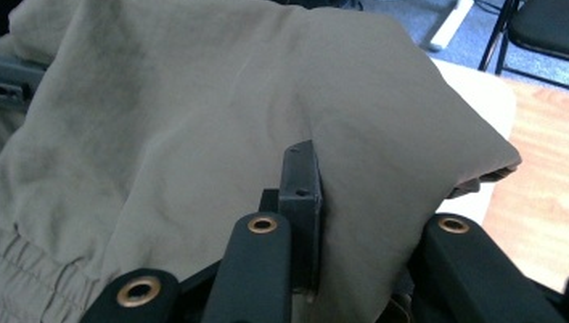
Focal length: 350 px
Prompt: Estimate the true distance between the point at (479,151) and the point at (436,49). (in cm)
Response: 163.2 cm

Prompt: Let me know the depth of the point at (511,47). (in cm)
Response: 145.6 cm

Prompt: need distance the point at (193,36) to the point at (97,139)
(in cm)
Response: 6.4 cm

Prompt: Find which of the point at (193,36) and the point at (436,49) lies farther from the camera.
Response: the point at (436,49)

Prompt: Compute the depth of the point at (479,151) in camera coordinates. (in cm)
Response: 8.1 cm

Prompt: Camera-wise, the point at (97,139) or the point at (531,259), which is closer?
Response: the point at (97,139)

